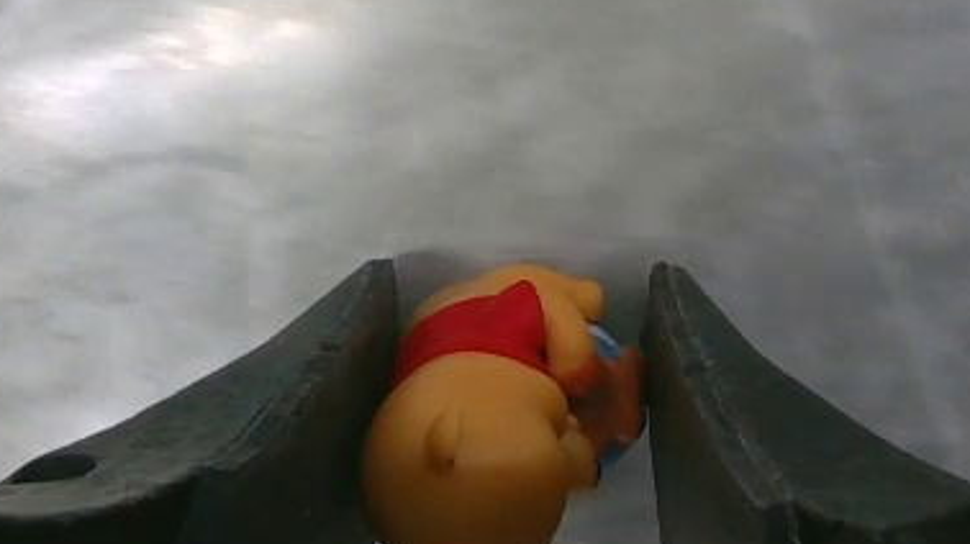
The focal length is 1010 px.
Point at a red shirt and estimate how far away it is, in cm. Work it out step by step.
Position in the image: (504, 324)
Edge pixels: (406, 335), (544, 326)
Size in the image = √((544 − 406)² + (335 − 326)²) = 138 px
Physical size ≈ 1.8 cm
Distance = focal length × physical size ÷ size in the image = 1010 × 1.8 ÷ 138 = 13.2 cm
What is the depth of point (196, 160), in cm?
15.1
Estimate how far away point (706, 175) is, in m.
0.150
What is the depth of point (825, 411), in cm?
9.2
